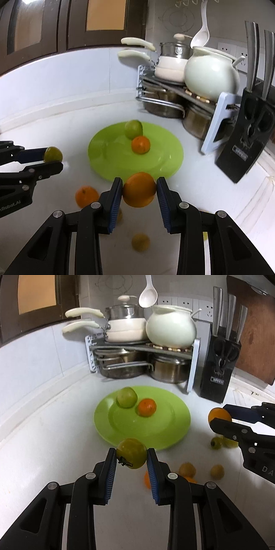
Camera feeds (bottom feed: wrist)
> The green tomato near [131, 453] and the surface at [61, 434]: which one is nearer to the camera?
green tomato near [131, 453]
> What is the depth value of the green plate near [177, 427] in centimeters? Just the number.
26.6
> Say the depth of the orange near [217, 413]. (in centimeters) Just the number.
14.4
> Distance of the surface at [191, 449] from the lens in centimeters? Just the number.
23.8
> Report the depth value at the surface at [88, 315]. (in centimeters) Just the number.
42.7
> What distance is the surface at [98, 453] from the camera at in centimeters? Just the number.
23.3
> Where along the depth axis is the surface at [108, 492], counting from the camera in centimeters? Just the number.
7.2
